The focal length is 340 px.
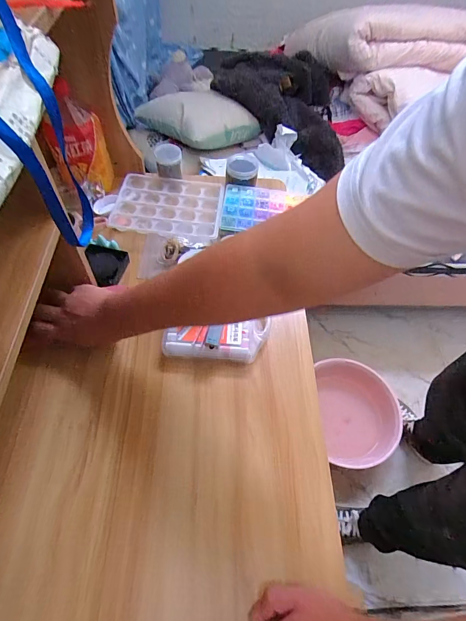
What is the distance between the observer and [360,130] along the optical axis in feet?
4.200

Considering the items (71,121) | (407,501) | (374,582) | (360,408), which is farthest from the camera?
(360,408)

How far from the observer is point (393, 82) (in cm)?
117.5

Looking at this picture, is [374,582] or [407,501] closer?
[407,501]

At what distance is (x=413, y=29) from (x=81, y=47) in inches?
46.80

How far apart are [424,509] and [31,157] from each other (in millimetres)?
959

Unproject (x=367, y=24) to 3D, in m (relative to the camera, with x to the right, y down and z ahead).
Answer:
(0.443, -0.942, 1.111)

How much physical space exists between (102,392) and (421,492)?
2.617 ft

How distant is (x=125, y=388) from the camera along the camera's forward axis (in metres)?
0.505

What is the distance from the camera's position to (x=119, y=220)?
636 mm

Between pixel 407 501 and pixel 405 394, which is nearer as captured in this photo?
pixel 407 501

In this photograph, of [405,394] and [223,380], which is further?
[405,394]

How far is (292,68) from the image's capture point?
119.1cm

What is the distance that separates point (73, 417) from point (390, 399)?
1.074 metres

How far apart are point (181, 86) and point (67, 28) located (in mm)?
993

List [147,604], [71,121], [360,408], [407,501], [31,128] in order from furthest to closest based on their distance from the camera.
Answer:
[360,408]
[407,501]
[71,121]
[147,604]
[31,128]

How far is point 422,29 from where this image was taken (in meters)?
1.174

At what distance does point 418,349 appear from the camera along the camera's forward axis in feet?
4.750

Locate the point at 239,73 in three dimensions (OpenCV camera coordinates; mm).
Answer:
(23, -786, 1118)

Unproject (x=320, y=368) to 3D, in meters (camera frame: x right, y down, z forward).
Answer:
(0.321, 0.211, 1.236)

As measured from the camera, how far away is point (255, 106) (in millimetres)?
1174

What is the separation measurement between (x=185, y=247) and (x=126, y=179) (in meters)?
0.224

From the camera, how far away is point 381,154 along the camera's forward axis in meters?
0.233
